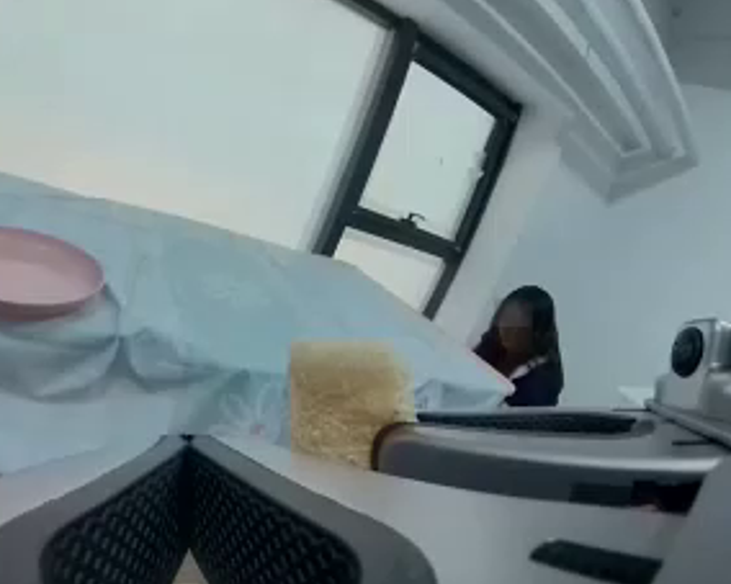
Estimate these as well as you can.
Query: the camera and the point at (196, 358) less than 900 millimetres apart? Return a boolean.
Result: True
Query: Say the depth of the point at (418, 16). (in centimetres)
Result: 149.0 centimetres
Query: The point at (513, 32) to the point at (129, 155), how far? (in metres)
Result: 1.701 metres
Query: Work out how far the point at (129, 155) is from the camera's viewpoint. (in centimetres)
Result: 112.7 centimetres
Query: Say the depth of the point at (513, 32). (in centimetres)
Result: 159.6 centimetres
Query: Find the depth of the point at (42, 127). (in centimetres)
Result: 89.4 centimetres
